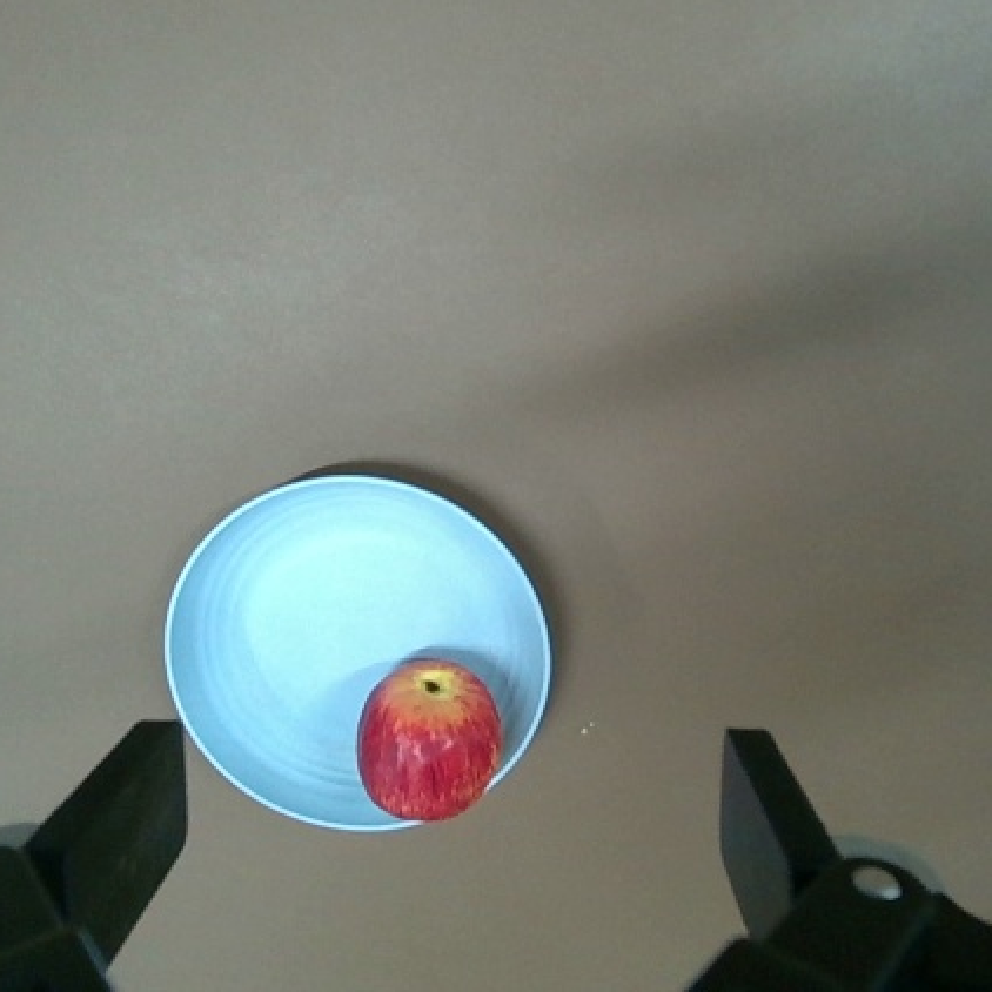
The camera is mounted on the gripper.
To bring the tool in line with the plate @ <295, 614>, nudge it left.
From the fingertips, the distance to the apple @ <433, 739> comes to 11.1 inches.
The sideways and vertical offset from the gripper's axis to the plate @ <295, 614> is 4.2 inches left and 2.3 inches down.
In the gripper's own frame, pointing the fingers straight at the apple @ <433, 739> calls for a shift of 1.1 inches left and 4.1 inches down.
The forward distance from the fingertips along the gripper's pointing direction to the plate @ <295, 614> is 12.4 inches.
